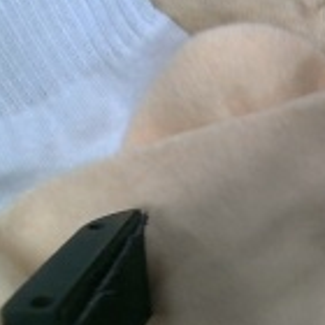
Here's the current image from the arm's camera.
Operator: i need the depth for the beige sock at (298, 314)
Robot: 10.3 cm
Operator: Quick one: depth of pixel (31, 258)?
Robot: 9.6 cm
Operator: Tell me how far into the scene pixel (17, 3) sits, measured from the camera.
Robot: 11.2 cm
